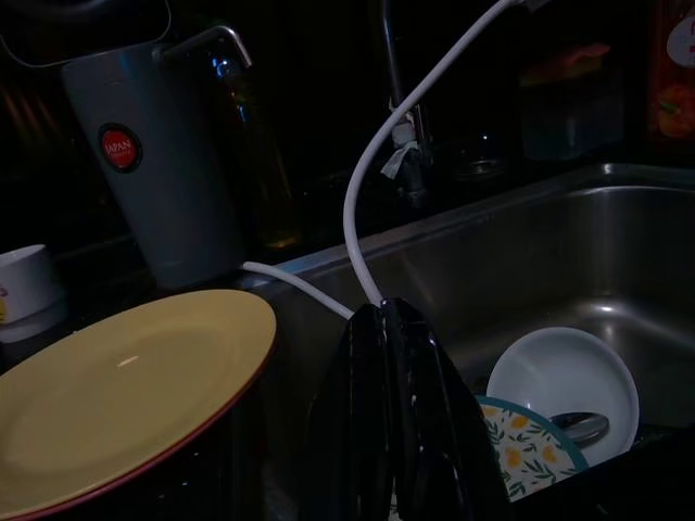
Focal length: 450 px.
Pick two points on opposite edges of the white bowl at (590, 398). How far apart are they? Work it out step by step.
Physical span: about 15.0 cm
Edges: (512, 345), (636, 430)
Apparent span = sqrt((636 - 512)^2 + (430 - 345)^2) = 150 px
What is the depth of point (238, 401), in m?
0.268
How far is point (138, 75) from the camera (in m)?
0.411
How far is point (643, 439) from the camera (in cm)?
44.9
